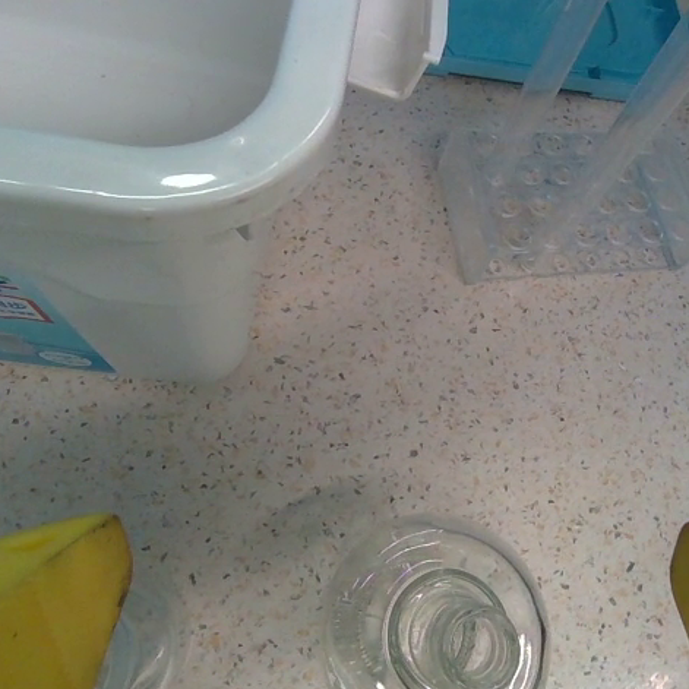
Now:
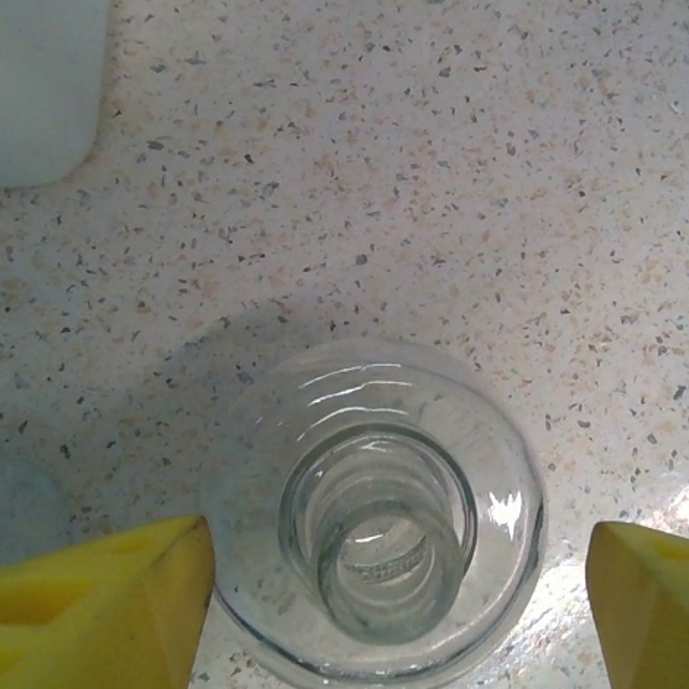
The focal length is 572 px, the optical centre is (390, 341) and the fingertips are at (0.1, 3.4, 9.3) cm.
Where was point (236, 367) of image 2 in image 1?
[322, 524]
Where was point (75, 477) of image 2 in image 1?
[197, 600]
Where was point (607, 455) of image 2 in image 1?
[581, 611]
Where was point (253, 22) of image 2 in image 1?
[351, 286]
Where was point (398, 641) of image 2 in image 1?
out of view
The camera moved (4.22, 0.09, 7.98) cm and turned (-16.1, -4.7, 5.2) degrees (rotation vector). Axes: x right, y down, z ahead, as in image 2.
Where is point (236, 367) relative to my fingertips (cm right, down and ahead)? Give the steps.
Same point in image 1: (322, 524)
Lens distortion: small
With the camera's turn undone = (322, 524) rotated by (16.1, 4.7, -5.2) degrees = (380, 360)
Parallax in x = 380 - 236 = 144 px
Pixels from centre = 380 - 390 = -10 px
Depth = (focal length * move right - pixels from centre * move ahead) / parallax = (572 * 4.22 - (-10) * 7.98) / 144 = (2413.84 - (-79.8)) / 144 = 2493.64 / 144 = 17.3 cm
Right of the camera = (x - centre x) * depth / focal length = (236 - 390) * 17.3 / 572 = -4.7 cm
Down from the camera = (y - centre y) * depth / focal length = (367 - 341) * 17.3 / 572 = 0.8 cm
Offset = (right, down, depth) - fingertips = (-4.7, 0.8, 17.3) - (0.1, 3.4, 9.3) = (-4.8, -2.6, 8.0) cm
Between the fingers? no
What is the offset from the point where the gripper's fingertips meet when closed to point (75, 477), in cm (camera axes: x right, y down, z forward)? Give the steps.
Same point in image 1: (197, 600)
Lens distortion: small
With the camera's turn undone = (197, 600) rotated by (16.1, 4.7, -5.2) degrees = (276, 433)
Parallax in x = 276 - 75 = 201 px
Pixels from centre = 276 - 390 = -114 px
Depth = (focal length * move right - pixels from centre * move ahead) / parallax = (572 * 4.22 - (-114) * 7.98) / 201 = (2413.84 - (-909.72)) / 201 = 3323.56 / 201 = 16.5 cm
Right of the camera = (x - centre x) * depth / focal length = (75 - 390) * 16.5 / 572 = -9.1 cm
Down from the camera = (y - centre y) * depth / focal length = (477 - 341) * 16.5 / 572 = 3.9 cm
Offset = (right, down, depth) - fingertips = (-9.1, 3.9, 16.5) - (0.1, 3.4, 9.3) = (-9.2, 0.5, 7.2) cm
Between the fingers? no
